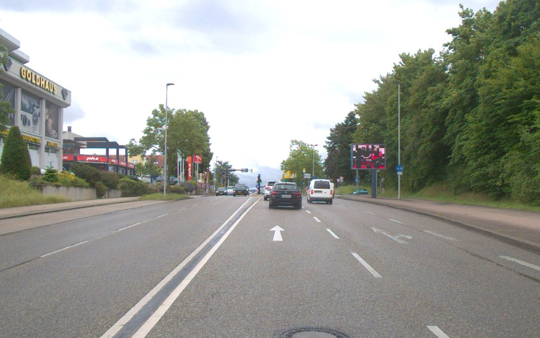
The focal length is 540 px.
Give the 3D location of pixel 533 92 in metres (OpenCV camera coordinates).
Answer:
(15.78, -4.36, 31.95)

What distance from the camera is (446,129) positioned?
47.7 metres

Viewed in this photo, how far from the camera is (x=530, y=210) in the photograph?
2595cm

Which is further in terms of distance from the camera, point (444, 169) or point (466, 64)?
point (444, 169)

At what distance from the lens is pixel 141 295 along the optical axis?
24.2 ft

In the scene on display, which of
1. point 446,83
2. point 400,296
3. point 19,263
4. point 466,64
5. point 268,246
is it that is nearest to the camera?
point 400,296

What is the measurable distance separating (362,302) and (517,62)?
30.1m

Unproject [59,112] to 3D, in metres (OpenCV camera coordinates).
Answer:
(-21.76, -5.59, 57.03)

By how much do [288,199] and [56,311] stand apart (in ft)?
75.5

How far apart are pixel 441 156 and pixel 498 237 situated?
127ft

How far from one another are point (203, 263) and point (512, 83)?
96.5ft

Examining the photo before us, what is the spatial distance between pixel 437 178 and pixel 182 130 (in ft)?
88.1

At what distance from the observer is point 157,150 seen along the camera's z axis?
5705 cm

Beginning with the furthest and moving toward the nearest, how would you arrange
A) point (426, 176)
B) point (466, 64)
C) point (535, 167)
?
point (426, 176) → point (466, 64) → point (535, 167)

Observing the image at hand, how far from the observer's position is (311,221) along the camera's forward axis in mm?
20514

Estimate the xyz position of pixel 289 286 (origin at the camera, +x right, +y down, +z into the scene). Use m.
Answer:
(0.29, 1.67, 8.08)

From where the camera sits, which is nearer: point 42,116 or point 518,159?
point 518,159

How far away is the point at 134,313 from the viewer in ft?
20.6

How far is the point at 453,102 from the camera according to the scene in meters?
41.6

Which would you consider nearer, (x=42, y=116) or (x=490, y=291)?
(x=490, y=291)

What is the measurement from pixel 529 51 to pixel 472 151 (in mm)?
7697

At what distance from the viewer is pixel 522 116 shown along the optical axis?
3159cm

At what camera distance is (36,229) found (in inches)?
741
